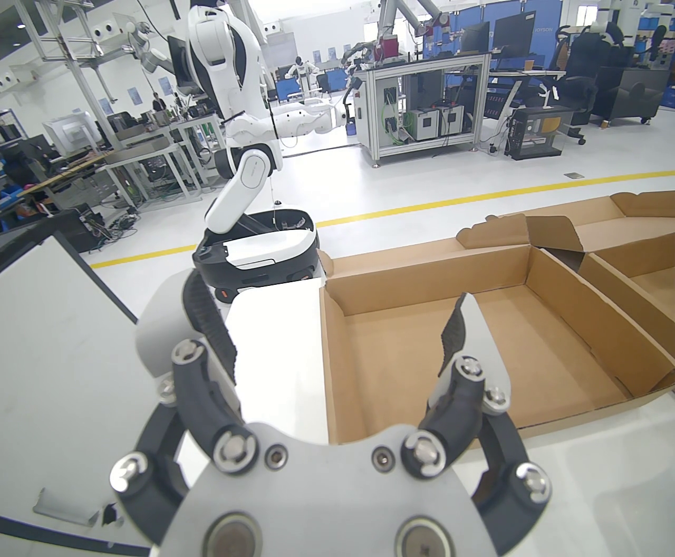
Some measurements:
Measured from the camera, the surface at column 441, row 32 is 2500 mm away.
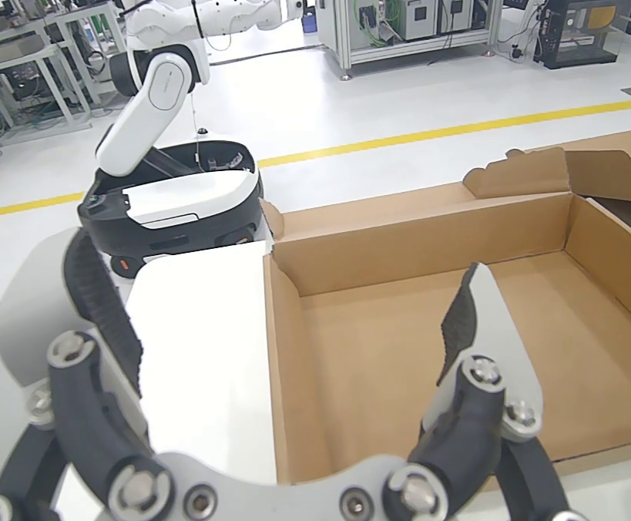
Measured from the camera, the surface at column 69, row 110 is 3196 mm away.
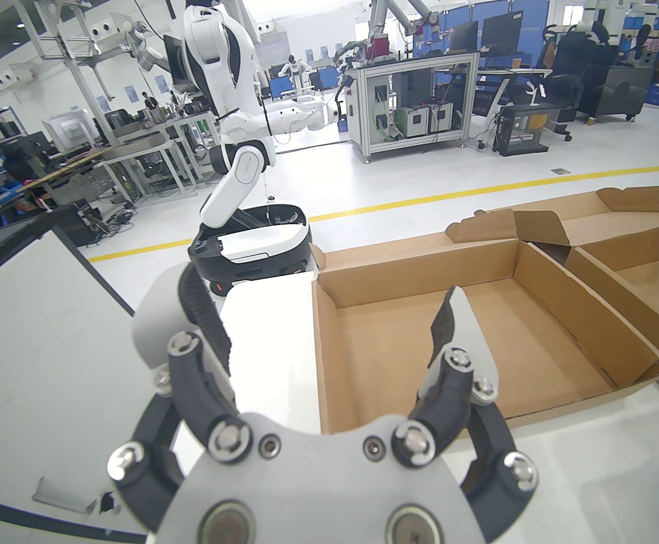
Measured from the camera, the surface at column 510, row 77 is 2373 mm away.
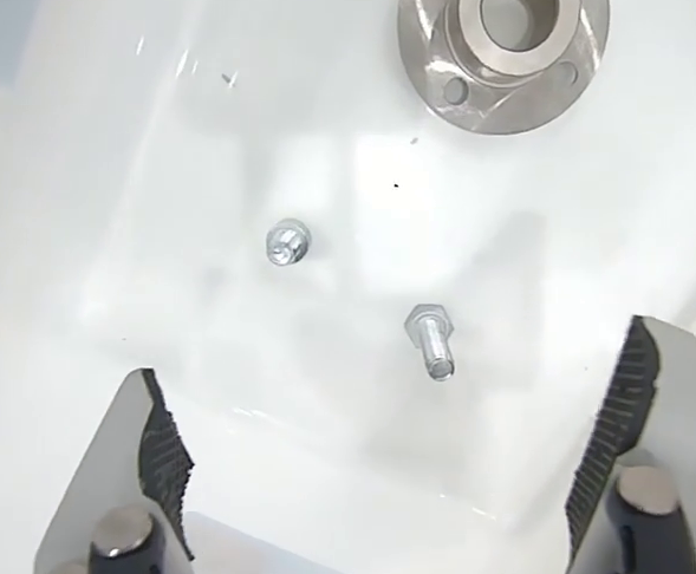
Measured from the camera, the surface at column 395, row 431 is 195 mm away.
